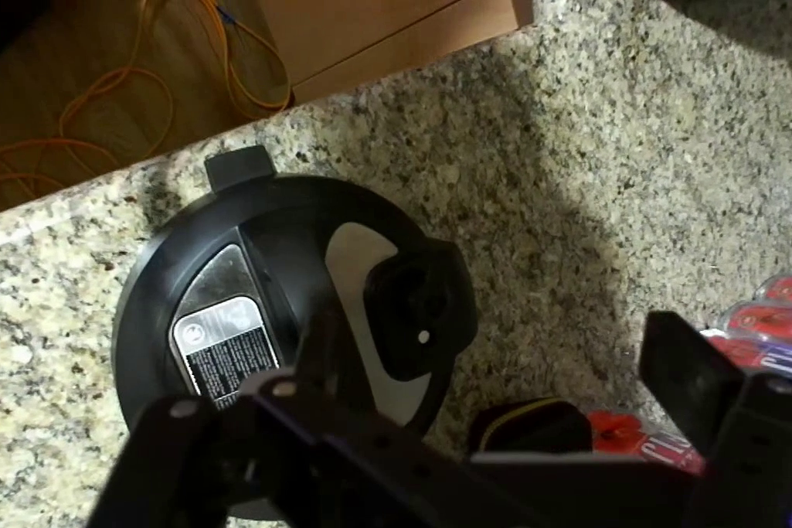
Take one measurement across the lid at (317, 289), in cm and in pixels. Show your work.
True size: about 21.1 cm
Opposite edges: (124, 287), (473, 291)
Size in the image = sqrt((473 - 124)^2 + (291 - 287)^2) = 349 px
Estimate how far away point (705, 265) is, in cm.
56.7
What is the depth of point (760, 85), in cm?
56.8
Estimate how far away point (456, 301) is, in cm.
36.8
